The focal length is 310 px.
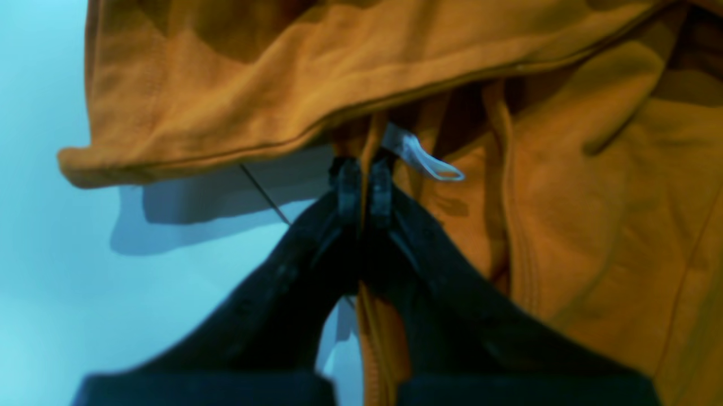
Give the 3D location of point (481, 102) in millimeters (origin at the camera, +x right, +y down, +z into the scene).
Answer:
(47, -43, 127)

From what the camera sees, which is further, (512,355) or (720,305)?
(720,305)

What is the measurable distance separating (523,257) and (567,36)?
8.4cm

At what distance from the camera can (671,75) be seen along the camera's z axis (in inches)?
5.29

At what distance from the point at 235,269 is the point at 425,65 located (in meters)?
0.109

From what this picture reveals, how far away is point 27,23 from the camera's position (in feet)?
0.459

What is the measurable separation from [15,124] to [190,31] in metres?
0.102

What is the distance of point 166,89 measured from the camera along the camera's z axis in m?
0.113

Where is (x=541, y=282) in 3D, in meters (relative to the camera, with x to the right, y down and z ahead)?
(0.062, 0.028, 0.110)

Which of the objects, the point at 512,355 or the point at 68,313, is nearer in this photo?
the point at 512,355

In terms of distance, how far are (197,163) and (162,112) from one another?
2.6 centimetres

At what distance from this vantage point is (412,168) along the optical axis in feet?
0.395

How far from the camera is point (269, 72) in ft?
0.359

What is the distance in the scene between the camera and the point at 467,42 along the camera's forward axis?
0.109 metres

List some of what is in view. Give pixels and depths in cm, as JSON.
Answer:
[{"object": "table", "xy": [46, 253], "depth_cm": 13.2}, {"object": "t-shirt", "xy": [593, 225], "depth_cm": 11.5}, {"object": "small white tag", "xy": [421, 157], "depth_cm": 11.6}]

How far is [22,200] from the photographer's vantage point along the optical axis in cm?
13.4

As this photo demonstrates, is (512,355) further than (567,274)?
No

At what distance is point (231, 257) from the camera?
128 millimetres
